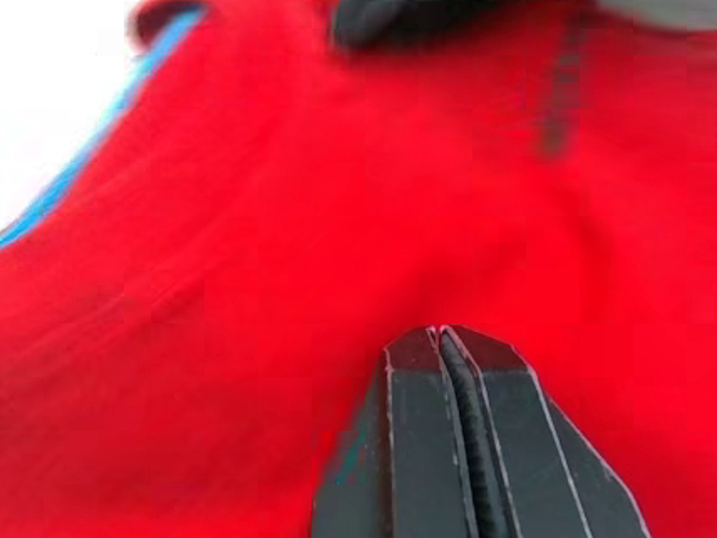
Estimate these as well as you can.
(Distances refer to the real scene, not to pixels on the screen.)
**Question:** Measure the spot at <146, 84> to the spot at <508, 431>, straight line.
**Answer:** 107 millimetres.

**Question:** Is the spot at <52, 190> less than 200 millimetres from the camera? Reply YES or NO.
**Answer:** YES.

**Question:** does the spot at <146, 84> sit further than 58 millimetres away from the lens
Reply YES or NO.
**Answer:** YES.

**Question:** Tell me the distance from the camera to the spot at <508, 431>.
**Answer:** 66 millimetres.

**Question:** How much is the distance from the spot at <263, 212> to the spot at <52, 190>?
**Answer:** 37 millimetres.

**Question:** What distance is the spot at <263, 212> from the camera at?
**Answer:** 115 millimetres.

